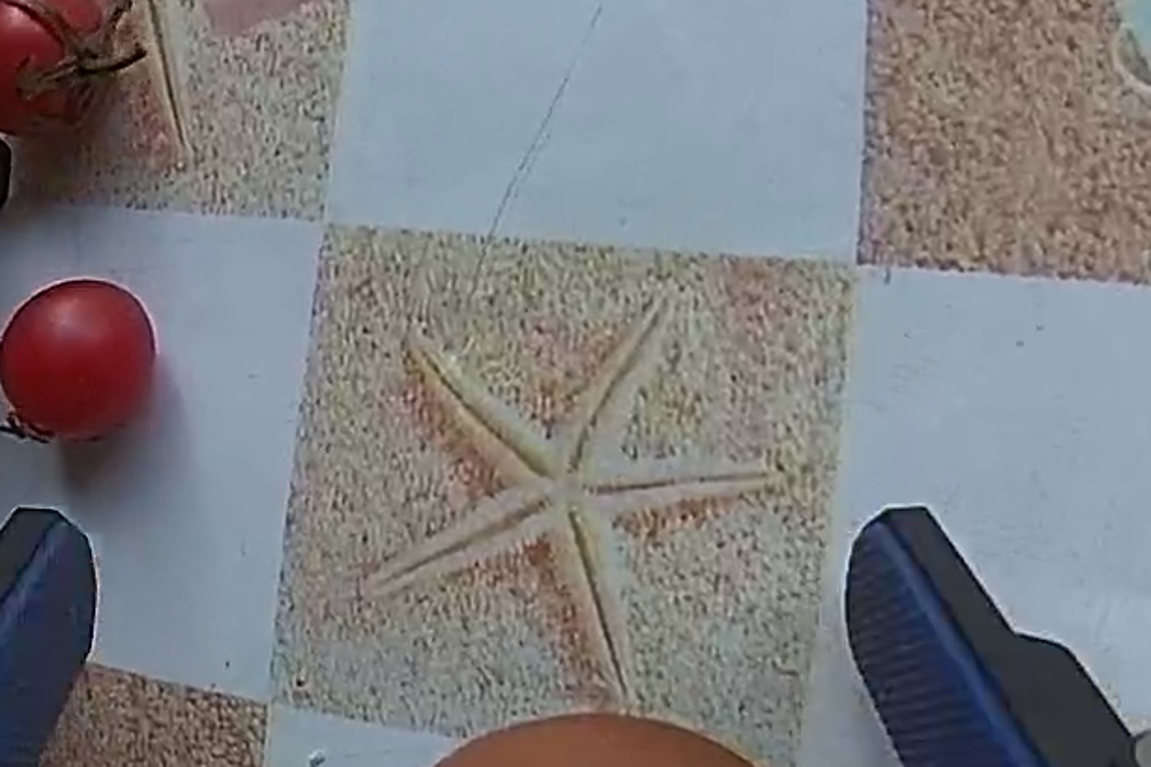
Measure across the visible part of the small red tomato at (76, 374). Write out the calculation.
Real size ≈ 2.0 cm
Opposite edges: (76, 279), (76, 442)
Size in the image = 442 - 279 = 163 px
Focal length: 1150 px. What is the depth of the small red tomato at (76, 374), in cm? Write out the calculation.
Depth = focal length × real size / size in the image = 1150 × 2.0 / 163 = 14.1 cm
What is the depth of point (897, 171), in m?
0.131
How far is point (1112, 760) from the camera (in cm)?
7.1
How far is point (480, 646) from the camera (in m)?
0.133
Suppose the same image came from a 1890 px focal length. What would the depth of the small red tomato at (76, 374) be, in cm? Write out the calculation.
Depth = focal length × real size / size in the image = 1890 × 2.0 / 163 = 23.2 cm
